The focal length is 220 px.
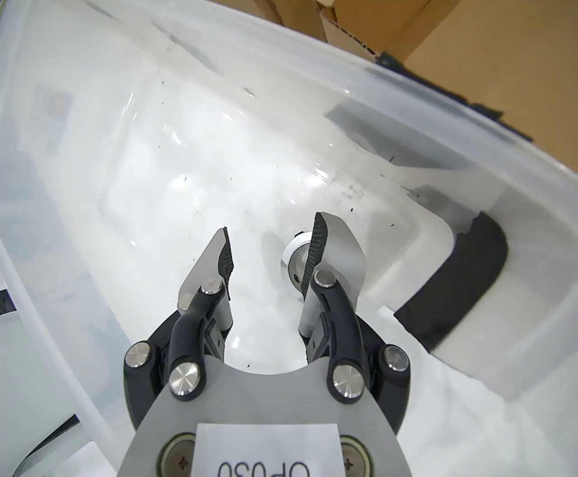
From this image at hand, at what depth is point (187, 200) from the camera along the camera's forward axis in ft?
0.625

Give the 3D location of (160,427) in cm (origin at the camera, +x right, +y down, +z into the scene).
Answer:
(-2.9, 4.7, 5.2)

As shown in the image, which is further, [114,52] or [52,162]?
[52,162]

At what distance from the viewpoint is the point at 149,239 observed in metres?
0.216

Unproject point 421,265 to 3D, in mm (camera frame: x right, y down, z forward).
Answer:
(82, 18, 126)

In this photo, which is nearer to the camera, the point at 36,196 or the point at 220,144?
the point at 220,144

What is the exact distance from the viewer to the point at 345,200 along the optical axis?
0.139 m

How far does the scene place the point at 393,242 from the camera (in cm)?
13.1

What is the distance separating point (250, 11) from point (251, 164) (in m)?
0.086

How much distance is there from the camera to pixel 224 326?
3.46 inches

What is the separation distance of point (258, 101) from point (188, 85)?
7.0cm

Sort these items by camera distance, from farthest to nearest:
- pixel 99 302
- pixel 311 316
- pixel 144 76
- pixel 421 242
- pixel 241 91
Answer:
pixel 99 302 > pixel 144 76 > pixel 241 91 > pixel 421 242 > pixel 311 316

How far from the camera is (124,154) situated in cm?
21.8

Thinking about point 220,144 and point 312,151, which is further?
point 220,144

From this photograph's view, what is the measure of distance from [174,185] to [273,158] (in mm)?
99

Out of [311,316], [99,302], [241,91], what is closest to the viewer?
[311,316]

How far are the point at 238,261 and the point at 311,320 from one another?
0.101 meters

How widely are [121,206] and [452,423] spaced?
32.8 centimetres

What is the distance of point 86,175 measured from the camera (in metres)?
0.248

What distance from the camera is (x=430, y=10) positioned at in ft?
0.353

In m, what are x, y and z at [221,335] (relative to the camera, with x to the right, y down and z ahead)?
(-0.023, 0.039, 0.086)

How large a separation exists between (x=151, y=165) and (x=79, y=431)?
37.5 cm

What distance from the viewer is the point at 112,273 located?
9.87 inches
